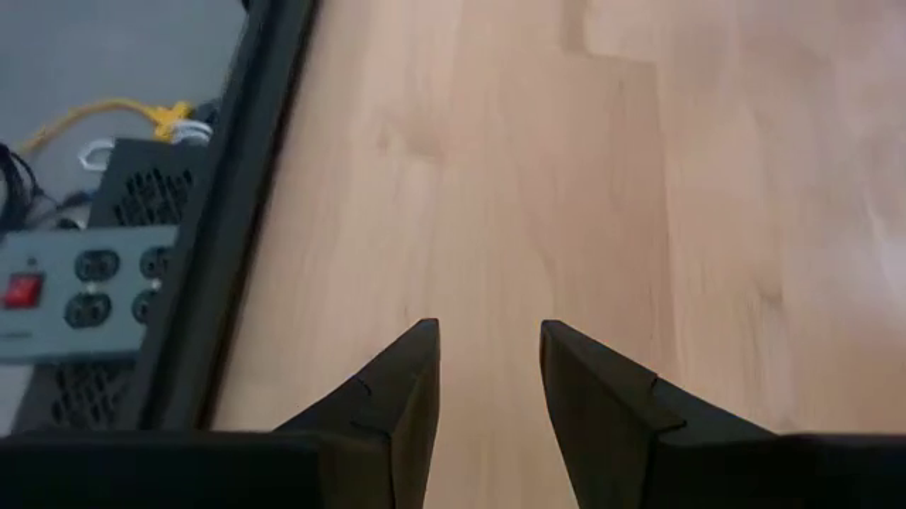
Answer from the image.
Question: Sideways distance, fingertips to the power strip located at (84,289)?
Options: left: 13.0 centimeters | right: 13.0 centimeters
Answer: left: 13.0 centimeters

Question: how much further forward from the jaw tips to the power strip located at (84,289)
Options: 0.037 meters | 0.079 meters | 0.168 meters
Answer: 0.037 meters

